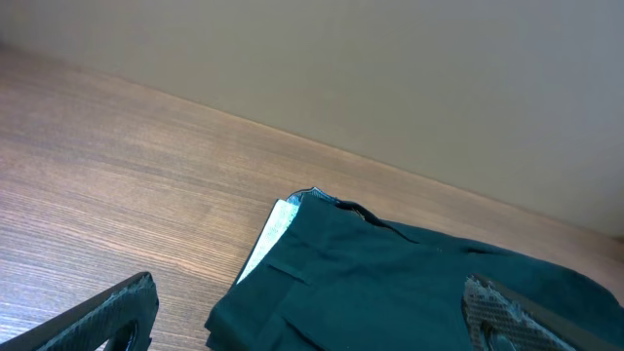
What's the depth to point x=432, y=190?
60.6 cm
What's the depth to point x=187, y=173?
40.4 cm
What's the depth to point x=415, y=117?
57.4 cm
What's the depth to point x=343, y=49?
51.5 cm
What's the depth to point x=520, y=19?
47.1 cm
What's the depth to point x=240, y=314?
25.2 cm
Need depth of point x=317, y=127 from the camera.
60.0 cm
